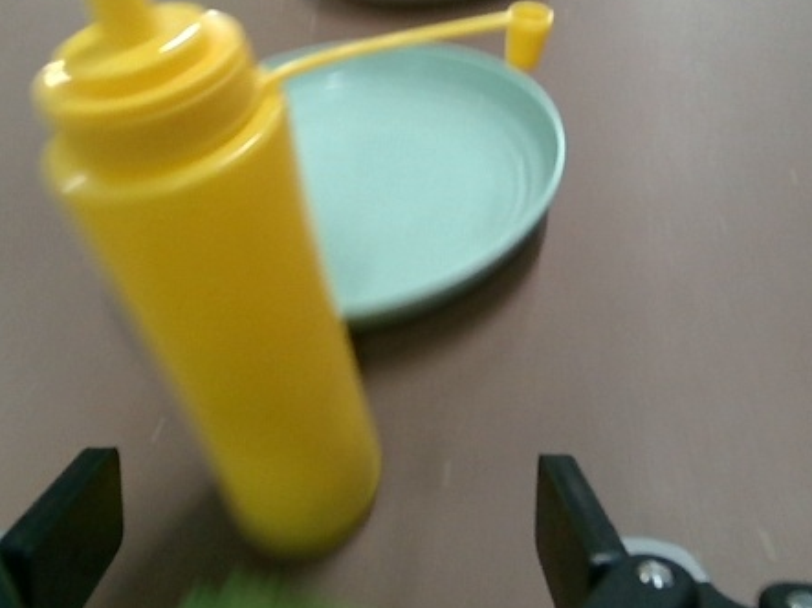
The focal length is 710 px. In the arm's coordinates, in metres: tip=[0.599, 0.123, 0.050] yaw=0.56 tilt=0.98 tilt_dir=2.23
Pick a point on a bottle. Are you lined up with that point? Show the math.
Bottle: at (171, 174)
Going straight down, the gripper lands at: (373, 567)
Error right in the image ~ -0.015 m
Error up in the image ~ 0.013 m
Image right, in the arm's axes = (cos(yaw), sin(yaw)) = (cos(0.56), sin(0.56)) = (0.847, 0.531)
Image up, in the arm's axes = (-sin(yaw), cos(yaw)) = (-0.531, 0.847)
Move = error right * image right + error up * image up = -0.015 * (0.847, 0.531) + 0.013 * (-0.531, 0.847) = (-0.020, 0.003) m
Goal = tip + move = (0.599, 0.123) + (-0.020, 0.003) = (0.579, 0.126) m
Length of the move = sqrt((-0.020)**2 + 0.003**2) = 0.02022 m
Lined up (within 0.02 m)? 0.02022 >= 0.02, so no
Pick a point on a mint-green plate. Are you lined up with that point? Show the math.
Mint-green plate: at (427, 143)
Going straight down, the gripper lands at: (373, 567)
Error right in the image ~ 0.028 m
Error up in the image ~ 0.199 m
Image right, in the arm's axes = (cos(yaw), sin(yaw)) = (cos(0.56), sin(0.56)) = (0.847, 0.531)
Image up, in the arm's axes = (-sin(yaw), cos(yaw)) = (-0.531, 0.847)
Move = error right * image right + error up * image up = 0.028 * (0.847, 0.531) + 0.199 * (-0.531, 0.847) = (-0.082, 0.183) m
Goal = tip + move = (0.599, 0.123) + (-0.082, 0.183) = (0.517, 0.306) m
Length of the move = sqrt((-0.082)**2 + 0.183**2) = 0.201 m
Lined up (within 0.02 m)? 0.201 >= 0.02, so no
